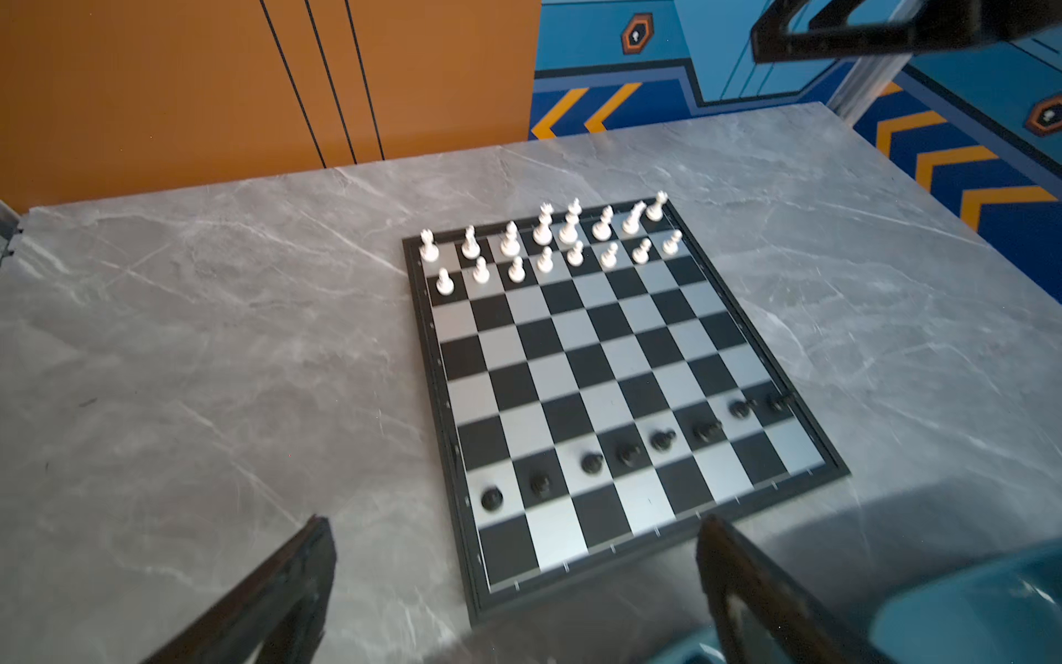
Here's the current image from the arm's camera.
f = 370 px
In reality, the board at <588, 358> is 0.314 m wide.
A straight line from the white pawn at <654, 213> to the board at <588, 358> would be 0.198 m long.
